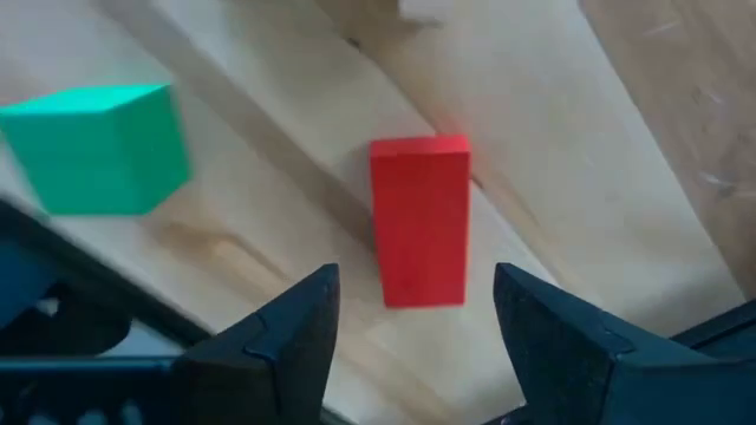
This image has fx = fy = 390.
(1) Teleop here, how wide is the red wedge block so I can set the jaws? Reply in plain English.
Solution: The red wedge block is roughly 0.030 m across.
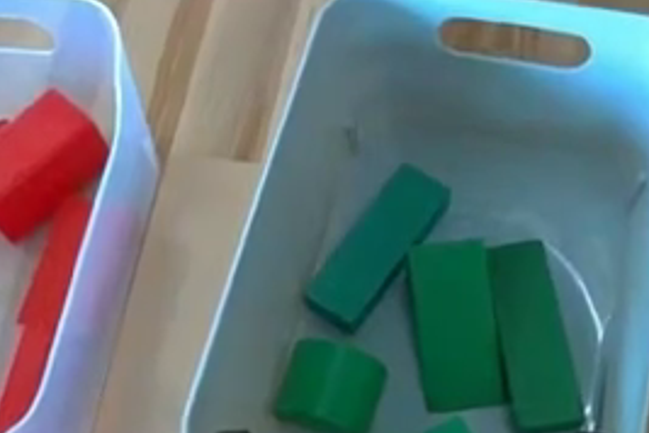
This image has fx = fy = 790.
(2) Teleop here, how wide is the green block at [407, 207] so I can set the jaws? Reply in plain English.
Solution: The green block at [407, 207] is roughly 0.026 m across.
